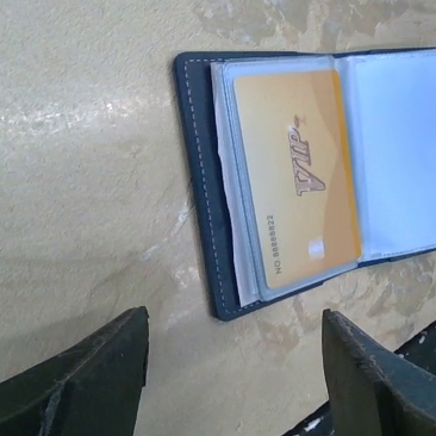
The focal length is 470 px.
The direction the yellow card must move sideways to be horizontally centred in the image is left.
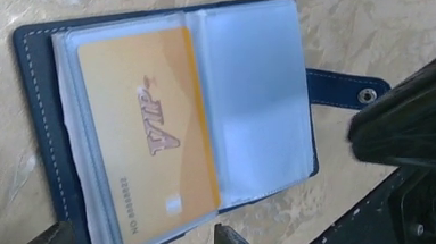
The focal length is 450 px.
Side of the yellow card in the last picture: left.
